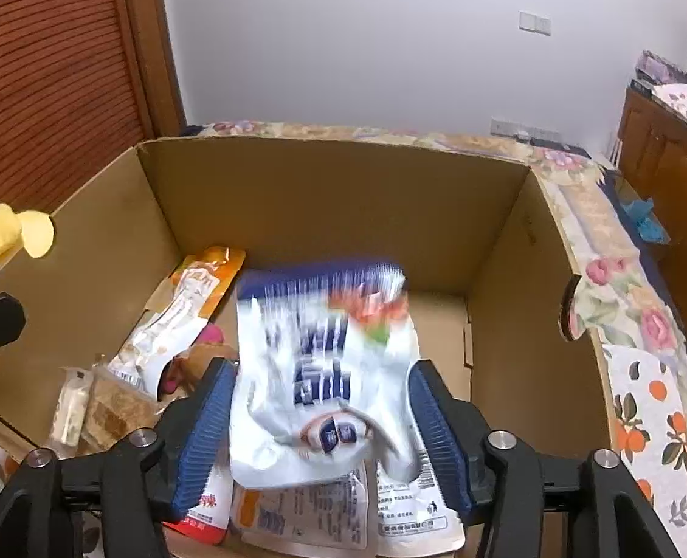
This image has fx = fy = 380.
The estimated depth of point 54,92 from the camera is 63.5 cm.
Of the two, point 147,454 and point 178,310, the farther is point 178,310.
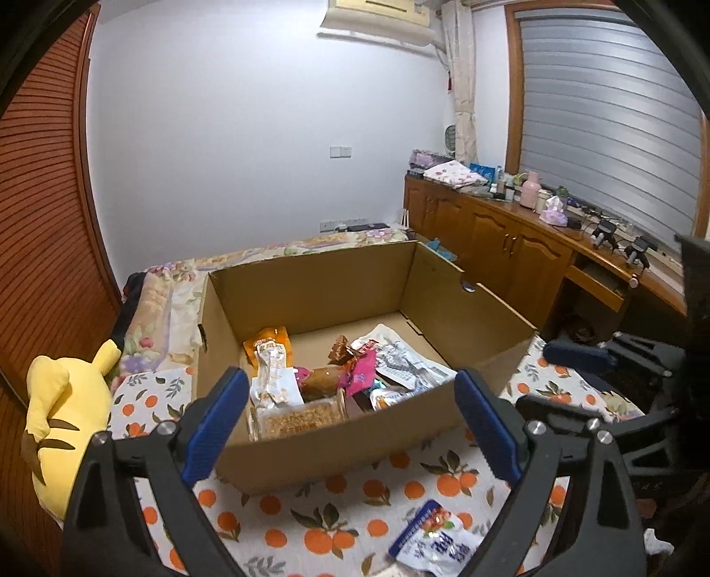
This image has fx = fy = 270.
The estimated depth of point 302,68 from the camera is 142.0 cm.
Of the two, point 268,99 and point 210,240, the farther is point 210,240.
